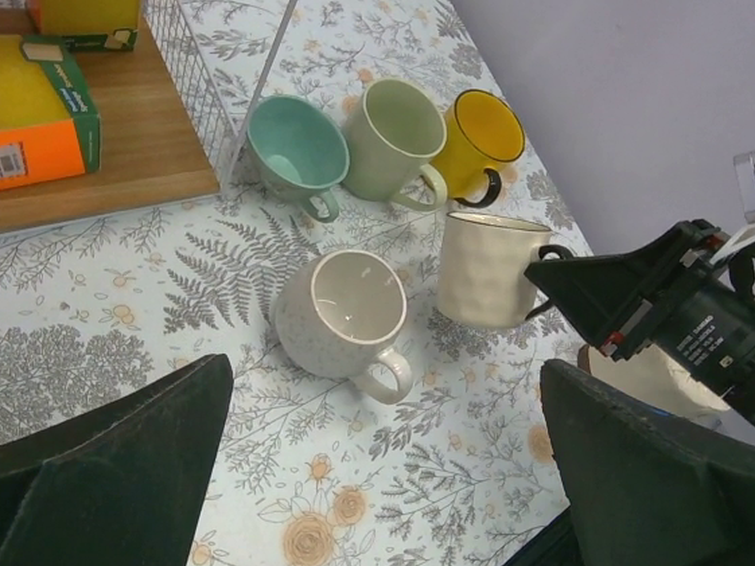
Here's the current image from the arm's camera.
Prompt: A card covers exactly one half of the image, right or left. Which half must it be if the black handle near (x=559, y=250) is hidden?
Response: right

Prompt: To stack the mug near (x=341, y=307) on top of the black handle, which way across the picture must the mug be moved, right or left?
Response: right

